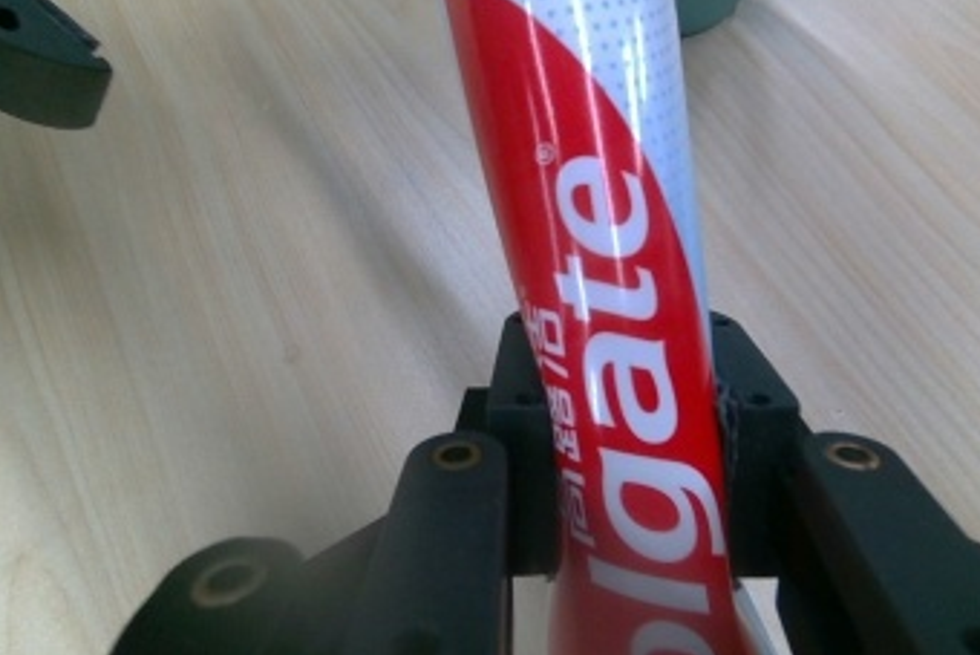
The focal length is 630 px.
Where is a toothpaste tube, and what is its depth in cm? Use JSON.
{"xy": [569, 50], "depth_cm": 6.8}
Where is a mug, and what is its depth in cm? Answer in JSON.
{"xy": [713, 7], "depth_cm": 23.6}
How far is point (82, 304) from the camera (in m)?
0.194
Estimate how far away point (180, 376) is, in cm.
18.5
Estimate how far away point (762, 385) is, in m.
0.082
